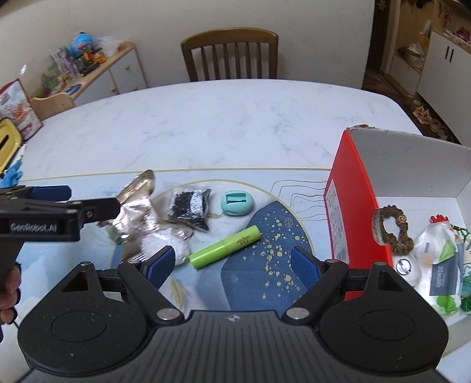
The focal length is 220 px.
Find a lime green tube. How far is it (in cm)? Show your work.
Location: (225, 246)
Edges: (190, 264), (259, 231)
Span in pixels = sqrt((259 - 190)^2 + (264 - 231)^2) = 76 px
Actual span: about 8.2 cm
Distance from the camera = focal length * actual span / span in pixels = 220 * 8.2 / 76 = 23.7 cm
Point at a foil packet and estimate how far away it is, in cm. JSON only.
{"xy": [138, 200], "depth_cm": 23.4}
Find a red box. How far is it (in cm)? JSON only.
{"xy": [350, 203], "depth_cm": 17.9}
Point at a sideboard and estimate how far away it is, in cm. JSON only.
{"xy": [97, 68], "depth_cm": 72.9}
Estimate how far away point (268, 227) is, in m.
0.252
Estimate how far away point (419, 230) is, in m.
0.217
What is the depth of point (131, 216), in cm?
22.4
